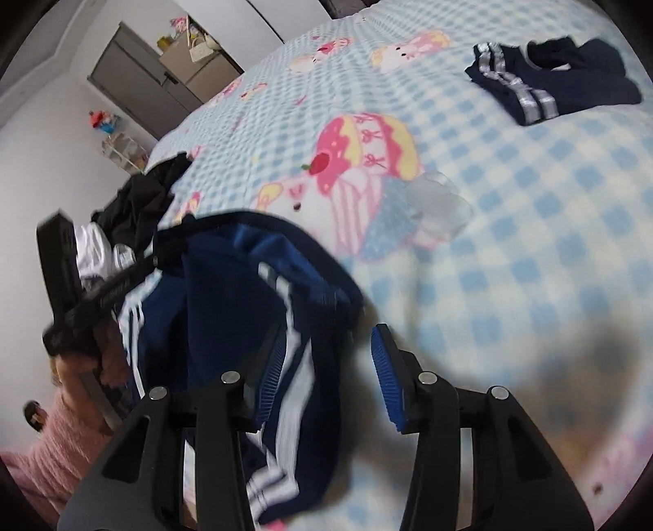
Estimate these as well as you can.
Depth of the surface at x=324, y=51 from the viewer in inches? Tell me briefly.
Depth: 19.7 inches.
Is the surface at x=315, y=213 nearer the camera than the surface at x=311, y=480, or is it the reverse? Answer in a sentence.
It's the surface at x=311, y=480.
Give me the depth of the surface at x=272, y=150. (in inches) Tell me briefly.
Roughly 12.4 inches from the viewpoint.
